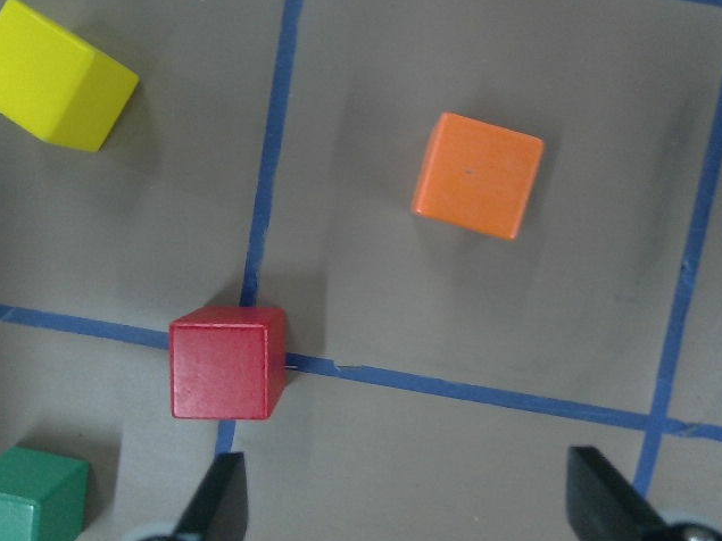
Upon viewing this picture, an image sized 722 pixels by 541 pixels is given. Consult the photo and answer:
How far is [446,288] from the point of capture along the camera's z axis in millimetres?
299

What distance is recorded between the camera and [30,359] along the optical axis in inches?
12.24

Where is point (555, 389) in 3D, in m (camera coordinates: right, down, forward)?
(0.112, 0.068, 0.303)

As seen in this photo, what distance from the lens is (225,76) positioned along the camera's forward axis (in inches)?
11.44

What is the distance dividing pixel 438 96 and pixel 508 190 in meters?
0.077

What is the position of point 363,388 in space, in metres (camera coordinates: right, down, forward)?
(0.001, 0.068, 0.307)

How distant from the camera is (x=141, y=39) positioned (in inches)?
11.40

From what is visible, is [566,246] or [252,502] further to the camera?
[252,502]

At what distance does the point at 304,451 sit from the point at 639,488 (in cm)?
19.8

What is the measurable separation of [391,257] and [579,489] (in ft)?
0.587

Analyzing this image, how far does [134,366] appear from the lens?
1.016ft

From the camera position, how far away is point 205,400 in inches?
10.15

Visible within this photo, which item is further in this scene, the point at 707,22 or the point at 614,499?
the point at 707,22

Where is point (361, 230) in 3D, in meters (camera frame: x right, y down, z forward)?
(0.000, -0.023, 0.297)

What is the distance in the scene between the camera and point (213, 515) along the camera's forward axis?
115mm

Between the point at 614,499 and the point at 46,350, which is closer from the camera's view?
the point at 614,499

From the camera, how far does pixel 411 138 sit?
0.291 metres

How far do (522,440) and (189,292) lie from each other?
21.1cm

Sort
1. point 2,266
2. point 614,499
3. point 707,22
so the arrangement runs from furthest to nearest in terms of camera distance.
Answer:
point 2,266 > point 707,22 > point 614,499

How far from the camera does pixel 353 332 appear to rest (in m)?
0.304

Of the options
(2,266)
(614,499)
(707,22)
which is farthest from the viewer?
(2,266)

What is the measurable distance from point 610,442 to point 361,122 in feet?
0.763

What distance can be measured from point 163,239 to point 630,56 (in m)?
0.276
